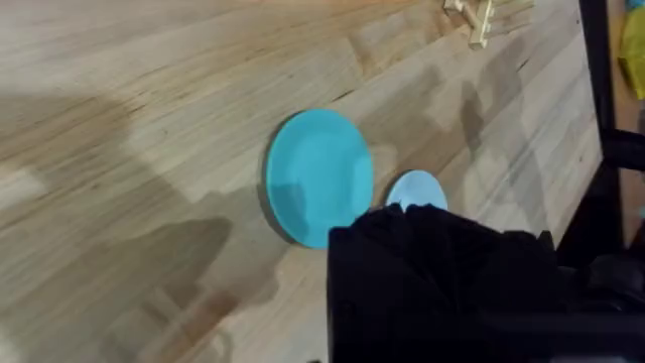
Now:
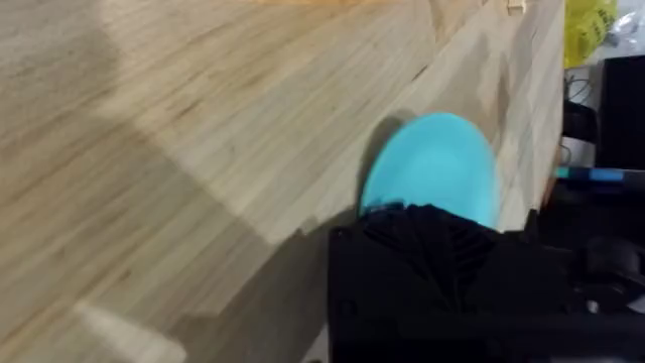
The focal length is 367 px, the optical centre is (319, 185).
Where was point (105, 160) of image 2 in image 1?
[89, 129]
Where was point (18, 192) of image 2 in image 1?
[48, 138]
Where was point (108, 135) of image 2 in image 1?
[91, 118]
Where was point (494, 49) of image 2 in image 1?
[451, 78]
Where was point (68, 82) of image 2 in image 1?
[74, 93]
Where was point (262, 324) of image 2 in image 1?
[185, 239]
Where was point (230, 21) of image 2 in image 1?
[166, 65]
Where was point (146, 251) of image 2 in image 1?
[108, 177]
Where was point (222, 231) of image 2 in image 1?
[157, 176]
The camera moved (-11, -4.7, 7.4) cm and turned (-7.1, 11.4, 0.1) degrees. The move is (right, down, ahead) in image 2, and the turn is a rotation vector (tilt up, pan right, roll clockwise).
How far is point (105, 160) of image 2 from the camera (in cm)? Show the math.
Match in image 1: (89, 129)
Lens distortion: small
Without the rotation = (89, 129) rotated by (7.1, -11.4, -0.1) degrees = (-39, 68)
Disparity in x = -39 - 105 = -144 px
Pixels from centre = -39 - 319 = -358 px
Depth = (focal length * move right - pixels from centre * move ahead) / disparity = (367 * (-11) - (-358) * 7.4) / (-144) = (-4037 - (-2649.2)) / (-144) = -1387.8 / (-144) = 9.6 cm
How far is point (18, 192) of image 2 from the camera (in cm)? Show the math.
Match in image 1: (48, 138)
Lens distortion: small
Without the rotation = (48, 138) rotated by (7.1, -11.4, -0.1) degrees = (-97, 77)
Disparity in x = -97 - 18 = -115 px
Pixels from centre = -97 - 319 = -416 px
Depth = (focal length * move right - pixels from centre * move ahead) / disparity = (367 * (-11) - (-416) * 7.4) / (-115) = (-4037 - (-3078.4)) / (-115) = -958.6 / (-115) = 8.3 cm
